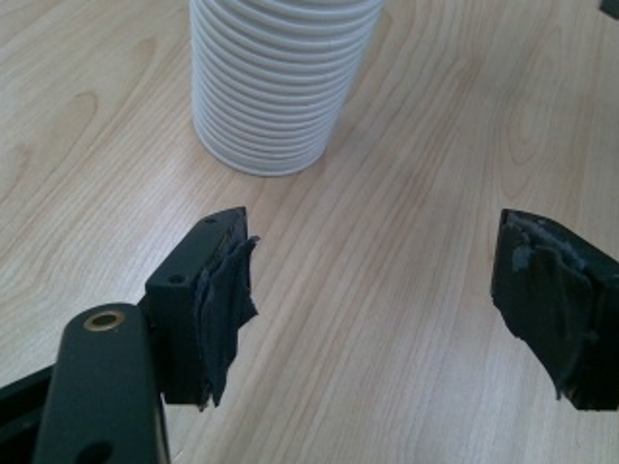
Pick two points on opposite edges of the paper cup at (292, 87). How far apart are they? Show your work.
Actual size ≈ 7.0 cm
Edge pixels: (192, 87), (349, 87)
Apparent size = 349 - 192 = 157 px
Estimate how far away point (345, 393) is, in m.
0.174
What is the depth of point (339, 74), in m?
0.164
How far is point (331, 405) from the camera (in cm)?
17.1
